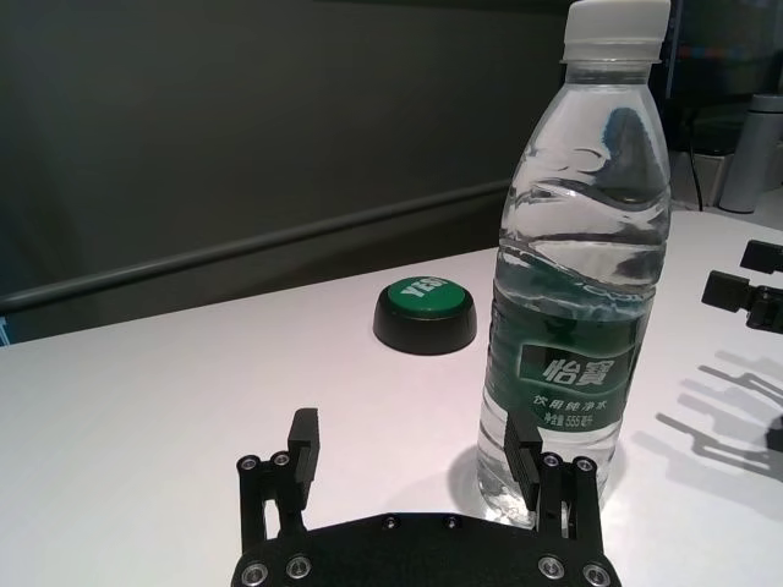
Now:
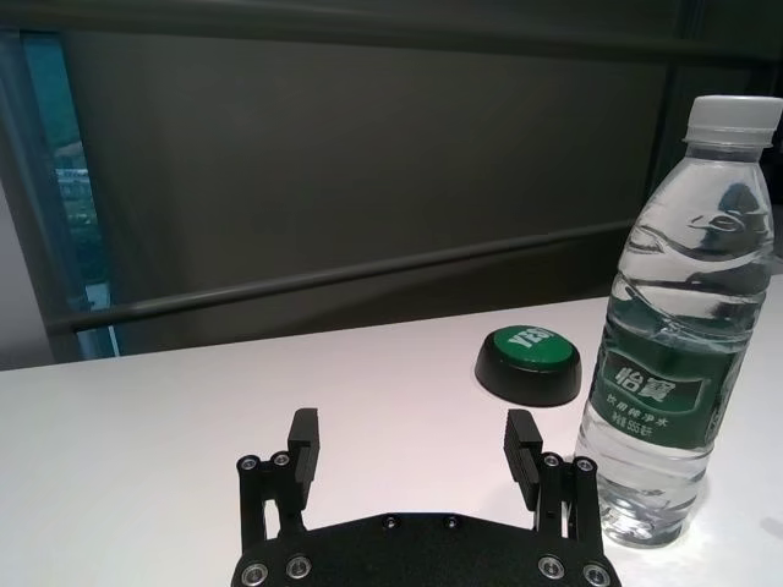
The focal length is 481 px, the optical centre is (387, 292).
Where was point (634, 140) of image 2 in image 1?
hidden
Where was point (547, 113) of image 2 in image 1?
[492, 75]
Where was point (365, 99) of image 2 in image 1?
[305, 65]
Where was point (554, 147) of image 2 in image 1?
[501, 110]
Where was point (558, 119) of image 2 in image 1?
[503, 81]
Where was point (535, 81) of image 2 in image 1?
[478, 43]
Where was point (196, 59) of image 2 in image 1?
[120, 25]
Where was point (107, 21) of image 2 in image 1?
out of view
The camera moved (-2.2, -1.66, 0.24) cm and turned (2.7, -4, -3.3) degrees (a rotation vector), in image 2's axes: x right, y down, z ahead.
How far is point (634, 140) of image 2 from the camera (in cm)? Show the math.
Match in image 1: hidden, so can't triangulate
Estimated depth ~ 117.3 cm
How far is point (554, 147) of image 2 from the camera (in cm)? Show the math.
Match in image 1: (501, 110)
Lens distortion: small
Corrected for the turn = (501, 110) rotated by (-2.7, 4, 3.3) degrees = (545, 140)
Parallax in x = 545 - 554 = -9 px, too small to triangulate
Estimated depth ~ 107.1 cm
